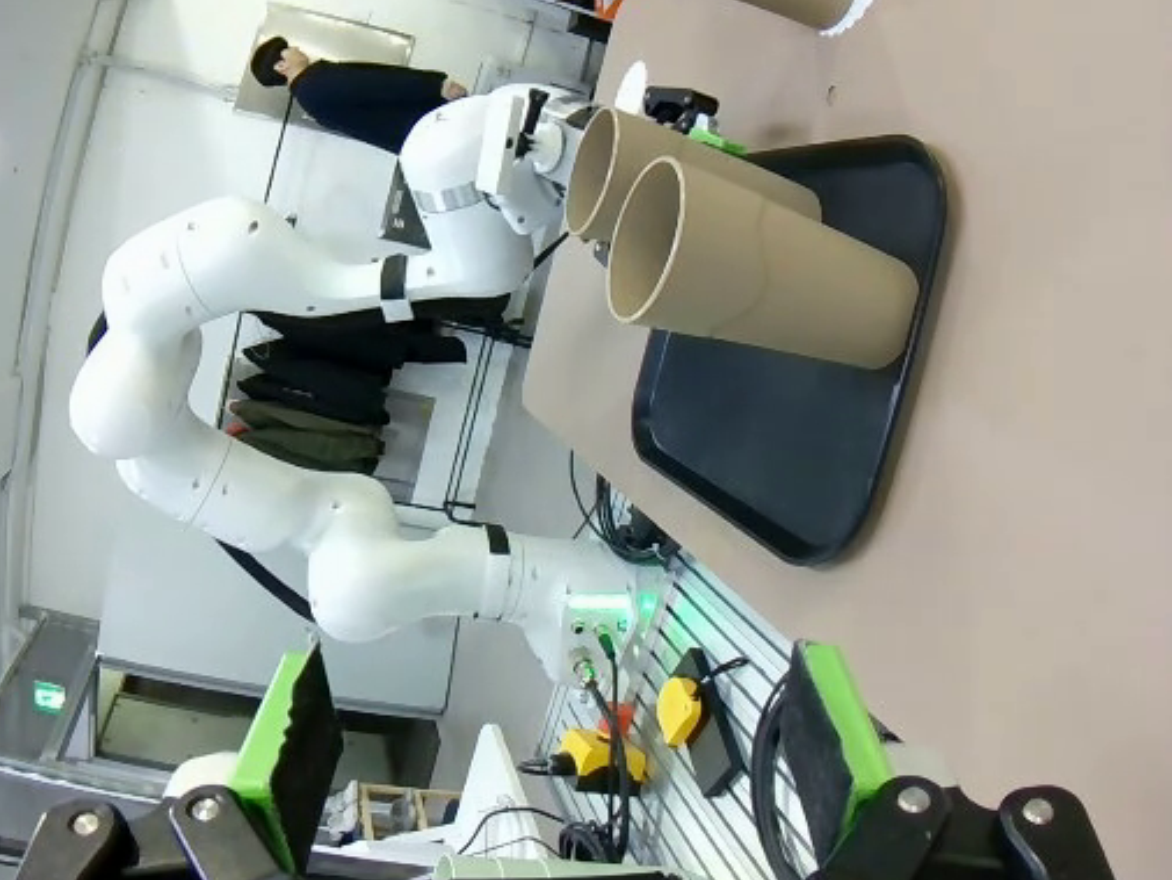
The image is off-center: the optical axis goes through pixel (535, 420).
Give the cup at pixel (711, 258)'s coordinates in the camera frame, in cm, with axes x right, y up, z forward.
8.2, 7.6, 38.1
